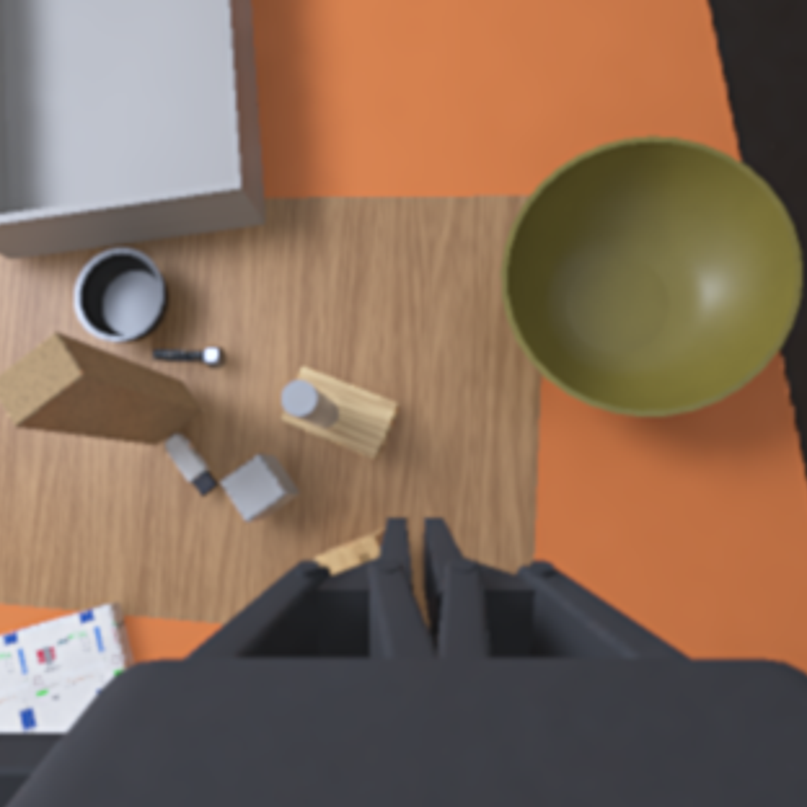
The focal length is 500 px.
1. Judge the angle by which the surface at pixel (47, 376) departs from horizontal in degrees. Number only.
0
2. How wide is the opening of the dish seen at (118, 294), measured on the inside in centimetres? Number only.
5.4
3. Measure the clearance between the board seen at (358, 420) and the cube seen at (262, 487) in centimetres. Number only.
2.2
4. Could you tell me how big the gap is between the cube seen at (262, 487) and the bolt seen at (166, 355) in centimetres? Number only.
6.6
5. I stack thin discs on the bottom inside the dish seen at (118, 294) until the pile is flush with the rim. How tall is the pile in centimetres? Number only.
1.6
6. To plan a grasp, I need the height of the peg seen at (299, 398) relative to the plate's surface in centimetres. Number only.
5.5
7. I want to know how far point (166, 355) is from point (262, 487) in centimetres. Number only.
11.3
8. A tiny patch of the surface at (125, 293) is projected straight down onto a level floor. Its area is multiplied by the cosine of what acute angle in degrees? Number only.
1
